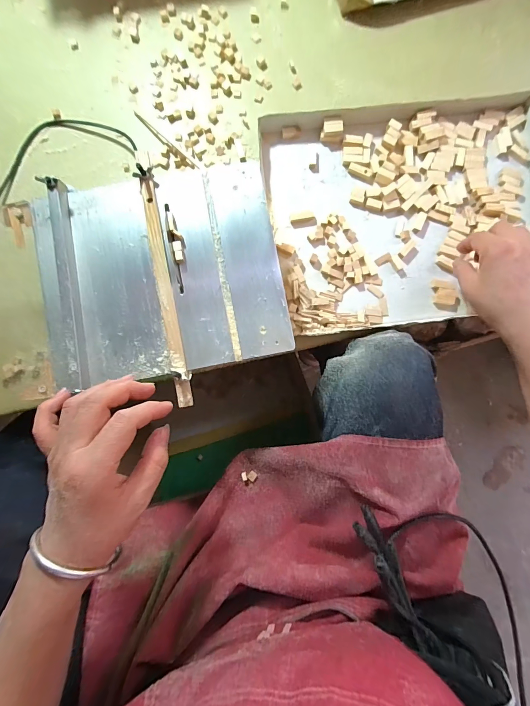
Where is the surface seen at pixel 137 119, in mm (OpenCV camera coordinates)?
(-182, -335, 452)

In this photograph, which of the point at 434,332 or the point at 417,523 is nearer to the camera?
the point at 417,523

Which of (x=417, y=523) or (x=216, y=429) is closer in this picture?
(x=417, y=523)

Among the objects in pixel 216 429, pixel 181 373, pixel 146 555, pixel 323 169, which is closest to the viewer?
pixel 181 373

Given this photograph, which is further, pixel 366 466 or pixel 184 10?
pixel 184 10

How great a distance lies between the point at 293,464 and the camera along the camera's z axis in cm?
39.6

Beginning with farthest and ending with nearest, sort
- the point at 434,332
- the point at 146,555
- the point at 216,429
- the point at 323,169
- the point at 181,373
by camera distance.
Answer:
the point at 434,332 → the point at 216,429 → the point at 323,169 → the point at 146,555 → the point at 181,373

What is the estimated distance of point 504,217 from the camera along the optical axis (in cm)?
43.3

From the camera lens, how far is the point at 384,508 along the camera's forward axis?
1.109ft

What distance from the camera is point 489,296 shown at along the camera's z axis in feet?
1.12

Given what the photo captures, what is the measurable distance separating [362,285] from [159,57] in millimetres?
447

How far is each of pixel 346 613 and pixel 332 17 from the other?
2.528 feet

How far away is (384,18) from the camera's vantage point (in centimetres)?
45.9

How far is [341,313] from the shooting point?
441mm

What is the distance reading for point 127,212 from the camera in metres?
0.36

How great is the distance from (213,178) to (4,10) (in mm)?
438

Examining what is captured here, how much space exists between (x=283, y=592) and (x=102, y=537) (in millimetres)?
194

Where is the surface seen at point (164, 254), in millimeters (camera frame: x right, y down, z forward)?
(-112, -110, 358)

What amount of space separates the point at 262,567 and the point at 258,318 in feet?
0.85

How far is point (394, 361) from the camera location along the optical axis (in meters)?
0.35

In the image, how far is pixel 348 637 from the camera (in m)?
0.27

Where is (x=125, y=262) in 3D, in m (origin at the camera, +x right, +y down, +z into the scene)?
(-0.155, -0.101, 0.359)

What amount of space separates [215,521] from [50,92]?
24.89 inches
